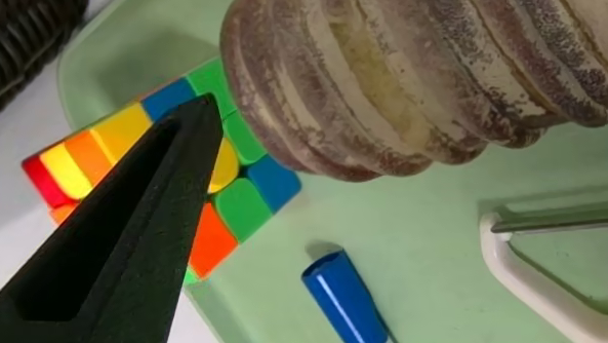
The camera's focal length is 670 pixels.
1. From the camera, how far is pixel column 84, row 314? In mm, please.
~79mm
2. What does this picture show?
A dark gripper finger reaches over a pale green tray holding a colourful puzzle cube, a blue cap-like tube, a white-handled tool and a ridged brownish object.
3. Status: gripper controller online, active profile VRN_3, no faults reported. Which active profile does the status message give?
The active profile is VRN_3.
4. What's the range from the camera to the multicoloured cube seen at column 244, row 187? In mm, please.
~226mm
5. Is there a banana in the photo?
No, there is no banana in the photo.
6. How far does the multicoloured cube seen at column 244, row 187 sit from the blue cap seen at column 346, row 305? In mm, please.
~58mm
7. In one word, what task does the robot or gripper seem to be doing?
Grasping
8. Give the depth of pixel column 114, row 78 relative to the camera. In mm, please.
~283mm
